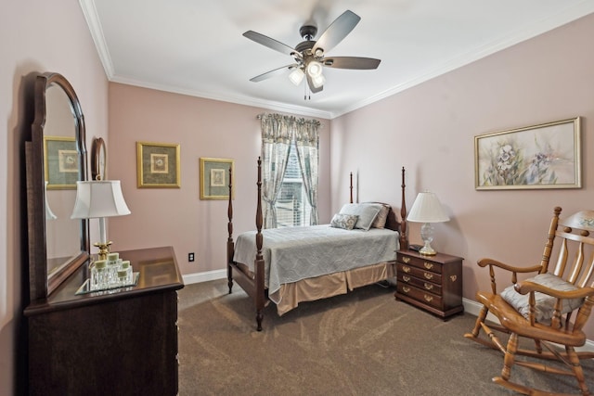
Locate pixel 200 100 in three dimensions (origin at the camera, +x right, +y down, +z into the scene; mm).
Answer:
(-1378, -1398, 3867)

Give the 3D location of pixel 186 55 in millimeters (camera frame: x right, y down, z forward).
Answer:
(-1172, -1510, 2848)

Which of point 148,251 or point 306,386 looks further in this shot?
point 148,251

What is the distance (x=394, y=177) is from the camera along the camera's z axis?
3766 millimetres

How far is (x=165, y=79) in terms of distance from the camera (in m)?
3.44

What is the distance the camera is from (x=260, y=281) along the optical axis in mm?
2580

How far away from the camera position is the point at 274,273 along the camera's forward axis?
262 centimetres

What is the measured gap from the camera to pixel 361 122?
434cm

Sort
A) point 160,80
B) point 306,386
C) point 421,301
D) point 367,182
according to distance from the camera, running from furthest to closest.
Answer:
point 367,182, point 160,80, point 421,301, point 306,386

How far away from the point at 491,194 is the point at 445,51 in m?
1.55

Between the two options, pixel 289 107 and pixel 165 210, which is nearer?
pixel 165 210

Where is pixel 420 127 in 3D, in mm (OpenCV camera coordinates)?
(1556, -886, 3385)

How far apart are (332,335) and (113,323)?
5.92ft

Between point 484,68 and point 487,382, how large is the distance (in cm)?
280

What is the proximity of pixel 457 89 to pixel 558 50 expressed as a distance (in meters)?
0.84

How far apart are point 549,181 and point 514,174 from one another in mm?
264

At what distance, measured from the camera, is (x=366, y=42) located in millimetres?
2611

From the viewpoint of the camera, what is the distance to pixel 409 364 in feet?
6.65

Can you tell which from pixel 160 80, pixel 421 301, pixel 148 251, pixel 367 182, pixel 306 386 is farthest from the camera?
pixel 367 182

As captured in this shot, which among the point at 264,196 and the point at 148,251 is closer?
the point at 148,251

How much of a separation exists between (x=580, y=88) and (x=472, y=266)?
1.80 meters

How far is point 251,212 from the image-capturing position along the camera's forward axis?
427 cm

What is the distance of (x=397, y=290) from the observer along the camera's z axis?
3215mm
